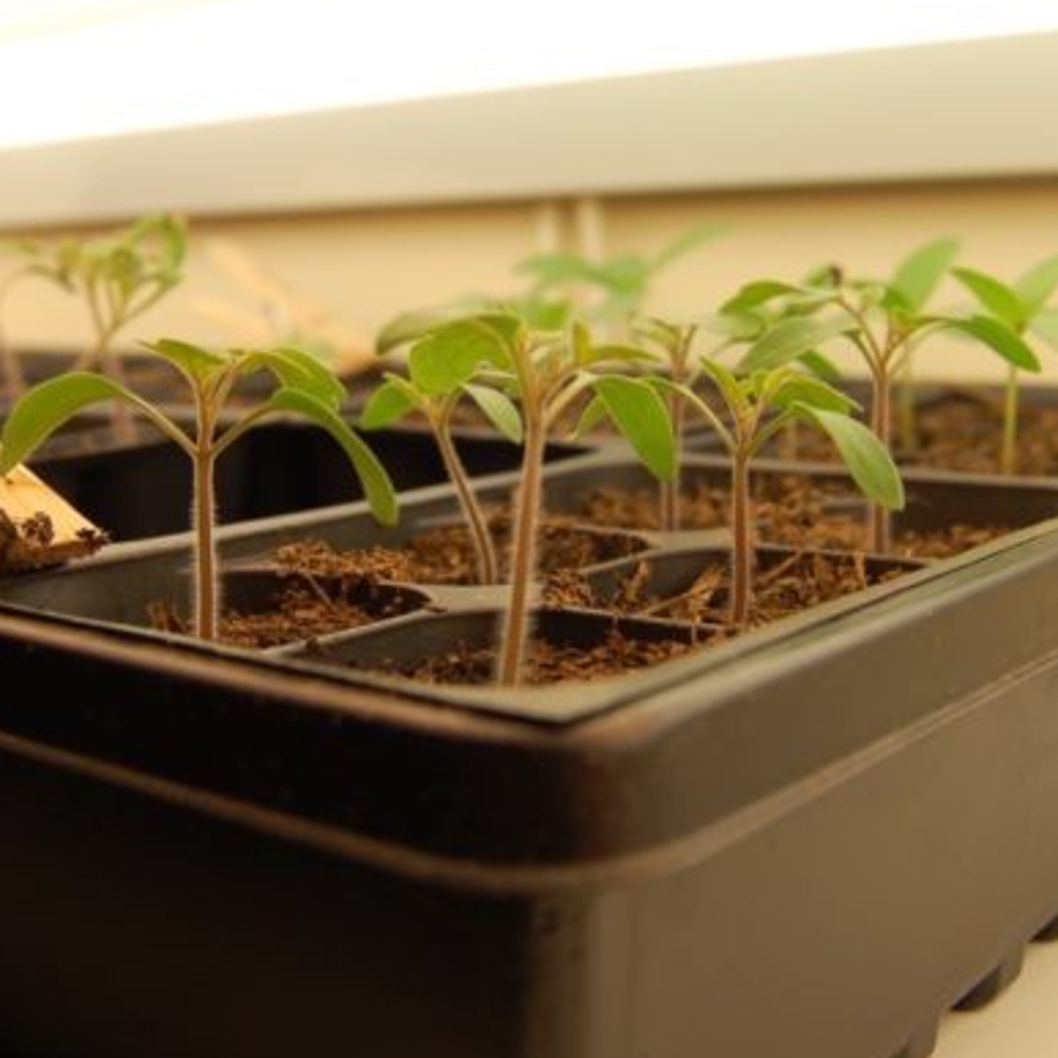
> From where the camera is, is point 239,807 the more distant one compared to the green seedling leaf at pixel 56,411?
No
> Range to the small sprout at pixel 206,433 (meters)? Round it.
0.28 meters
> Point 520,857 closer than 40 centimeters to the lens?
Yes
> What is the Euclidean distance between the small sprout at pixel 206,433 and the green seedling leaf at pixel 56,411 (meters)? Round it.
0.02 meters
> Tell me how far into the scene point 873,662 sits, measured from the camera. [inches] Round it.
9 inches
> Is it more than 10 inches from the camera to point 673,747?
No
